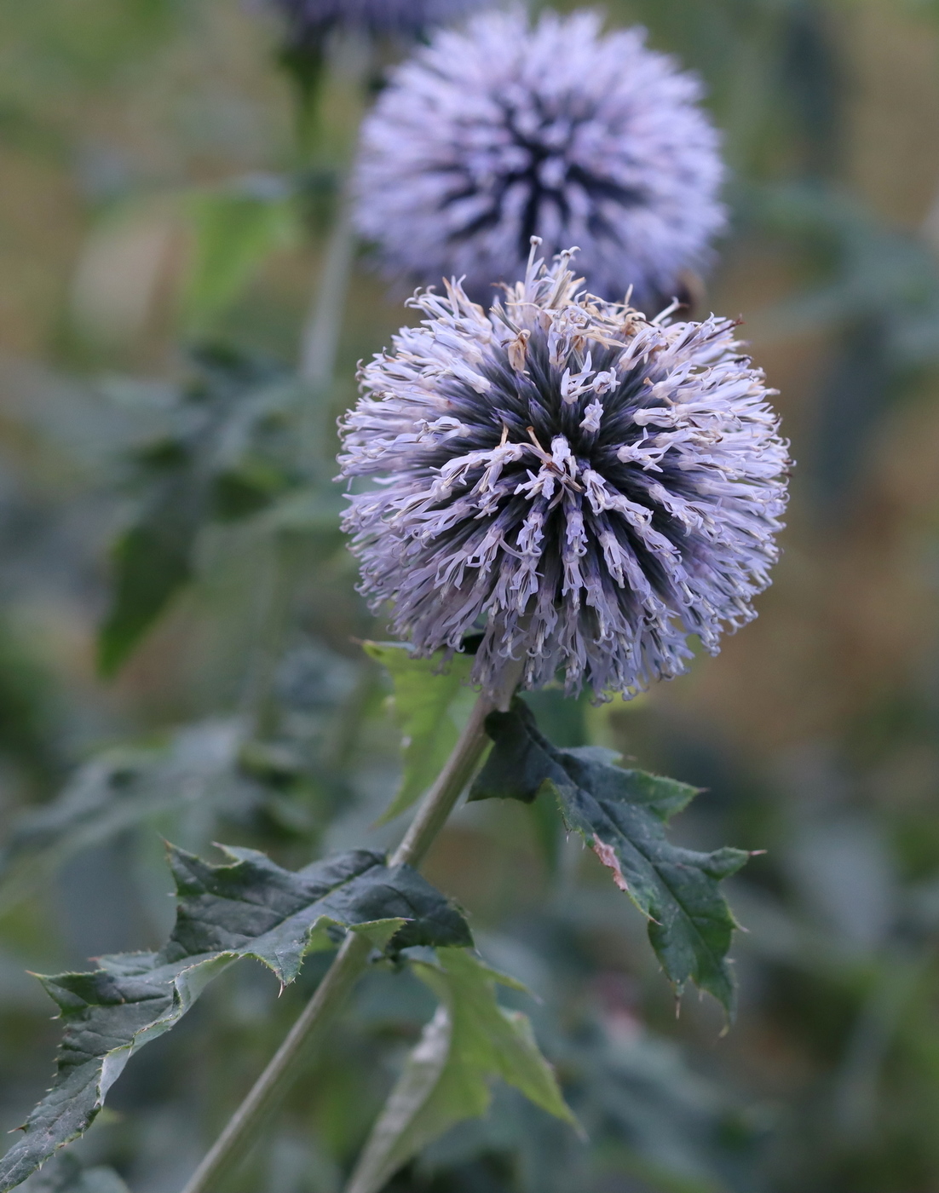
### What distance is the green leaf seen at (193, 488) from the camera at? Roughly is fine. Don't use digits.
twenty-two centimetres

